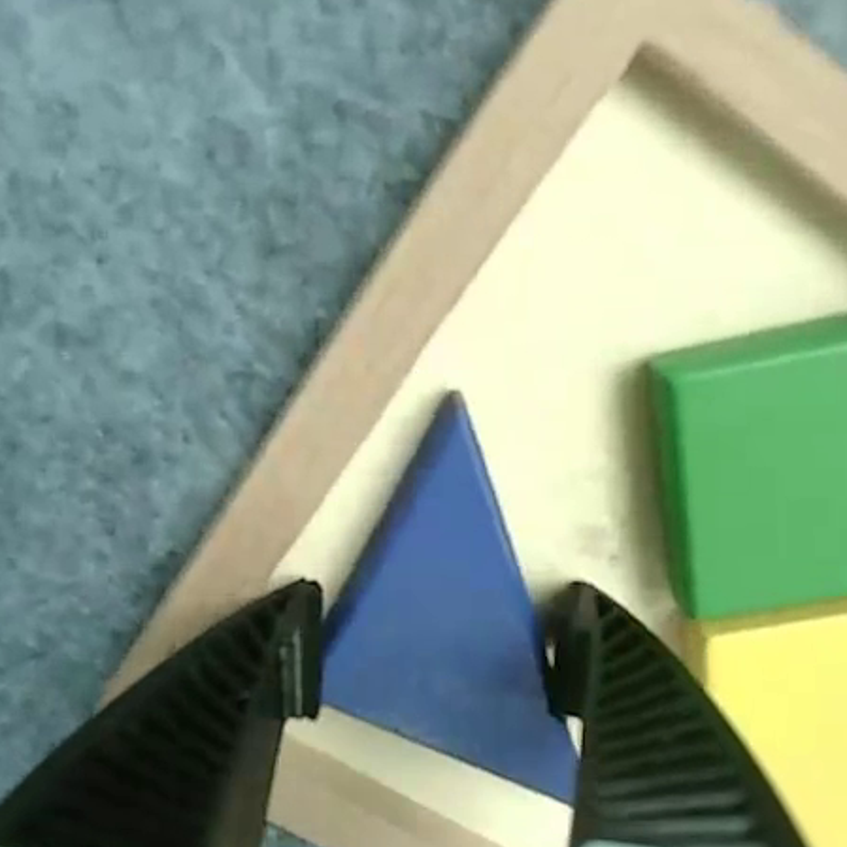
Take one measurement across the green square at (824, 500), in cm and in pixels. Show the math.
Actual size ≈ 3.6 cm
Opposite edges: (797, 326), (839, 596)
Size in pixels = √((839 - 797)² + (596 - 326)²) = 273 px
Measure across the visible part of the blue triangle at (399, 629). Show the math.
Actual size ≈ 2.8 cm
Opposite edges: (327, 651), (526, 593)
Size in pixels = √((526 - 327)² + (651 - 593)²) = 207 px
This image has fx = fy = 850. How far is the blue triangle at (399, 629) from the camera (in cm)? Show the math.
Depth = focal length × actual size / size in pixels = 850 × 2.8 / 207 = 11.5 cm
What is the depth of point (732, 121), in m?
0.094
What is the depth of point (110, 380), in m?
0.108
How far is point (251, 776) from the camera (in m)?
0.095
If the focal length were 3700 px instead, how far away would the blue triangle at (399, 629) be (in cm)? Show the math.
Depth = focal length × actual size / size in pixels = 3700 × 2.8 / 207 = 50.0 cm
